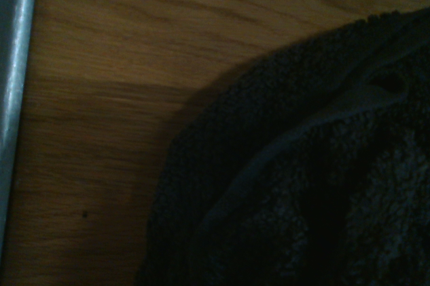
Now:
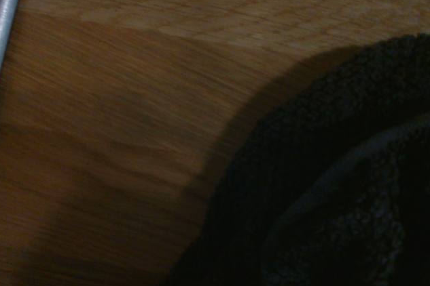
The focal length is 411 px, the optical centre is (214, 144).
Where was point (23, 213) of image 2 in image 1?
[81, 47]
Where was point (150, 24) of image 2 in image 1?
out of view
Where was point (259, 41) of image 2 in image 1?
out of view
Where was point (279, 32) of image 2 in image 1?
out of view
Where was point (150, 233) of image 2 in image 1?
[196, 55]
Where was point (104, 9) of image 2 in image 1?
out of view
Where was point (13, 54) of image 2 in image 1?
out of view
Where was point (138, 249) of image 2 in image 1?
[187, 69]
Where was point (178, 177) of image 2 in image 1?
[217, 0]
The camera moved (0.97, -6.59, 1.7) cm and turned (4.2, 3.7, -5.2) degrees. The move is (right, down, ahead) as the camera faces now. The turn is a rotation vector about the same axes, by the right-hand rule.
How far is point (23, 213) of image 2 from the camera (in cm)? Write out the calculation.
Same point in image 1: (81, 47)
Lens distortion: small
Without the rotation = (81, 47) rotated by (-4.2, -3.7, 5.2) degrees = (62, 64)
Parallax in y = 64 - 213 = -149 px
Pixels from centre = 64 - 144 = -80 px
Depth = (focal length * move down - pixels from centre * move ahead) / parallax = (411 * (-6.59) - (-80) * 1.7) / (-149) = (-2708.49 - (-136)) / (-149) = -2572.49 / (-149) = 17.3 cm
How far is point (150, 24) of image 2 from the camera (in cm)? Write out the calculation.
Same point in image 1: out of view, so can't triangulate
Depth by eye: about 18.0 cm
